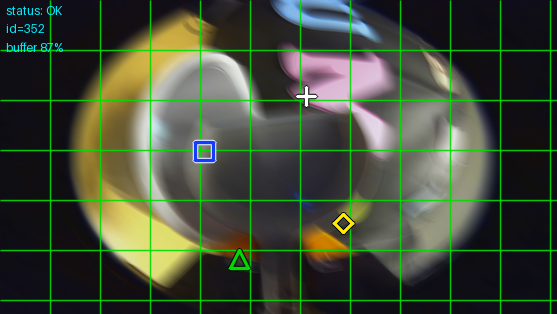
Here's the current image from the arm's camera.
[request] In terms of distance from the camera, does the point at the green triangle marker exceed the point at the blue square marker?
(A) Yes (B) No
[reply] B
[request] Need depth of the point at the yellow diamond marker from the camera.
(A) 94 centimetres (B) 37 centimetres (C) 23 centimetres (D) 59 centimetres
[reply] D
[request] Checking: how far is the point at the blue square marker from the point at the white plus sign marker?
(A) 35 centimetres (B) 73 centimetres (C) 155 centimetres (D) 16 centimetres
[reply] A
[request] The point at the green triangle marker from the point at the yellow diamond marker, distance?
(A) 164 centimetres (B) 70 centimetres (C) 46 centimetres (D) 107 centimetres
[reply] B
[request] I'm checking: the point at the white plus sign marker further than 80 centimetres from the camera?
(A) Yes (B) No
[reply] B
